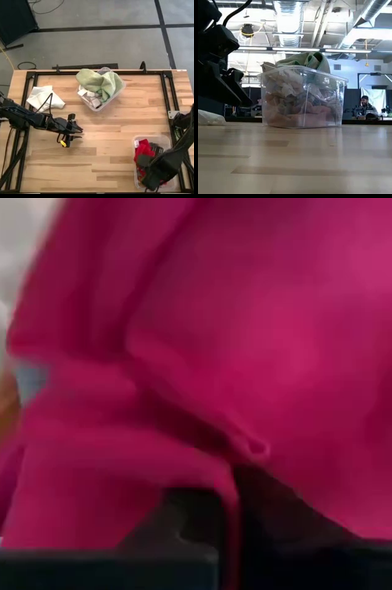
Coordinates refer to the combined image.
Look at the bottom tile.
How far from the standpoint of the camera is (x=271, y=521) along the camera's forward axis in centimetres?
6.7

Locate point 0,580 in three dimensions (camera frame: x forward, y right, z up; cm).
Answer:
(3.5, -1.7, -1.7)

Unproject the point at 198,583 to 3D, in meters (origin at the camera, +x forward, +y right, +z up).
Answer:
(0.035, 0.000, -0.017)

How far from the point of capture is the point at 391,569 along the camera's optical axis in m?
0.036

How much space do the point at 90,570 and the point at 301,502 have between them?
0.162 ft

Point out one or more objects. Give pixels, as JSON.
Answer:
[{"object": "red towel", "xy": [239, 449]}]

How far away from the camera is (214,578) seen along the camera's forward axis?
0.116 ft

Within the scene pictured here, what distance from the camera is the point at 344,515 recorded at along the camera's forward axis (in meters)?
0.113

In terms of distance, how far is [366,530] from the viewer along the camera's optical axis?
0.370ft

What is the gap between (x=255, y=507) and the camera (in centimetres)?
7.3

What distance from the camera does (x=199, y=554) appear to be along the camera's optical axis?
0.036 metres

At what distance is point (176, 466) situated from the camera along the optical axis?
0.087 meters
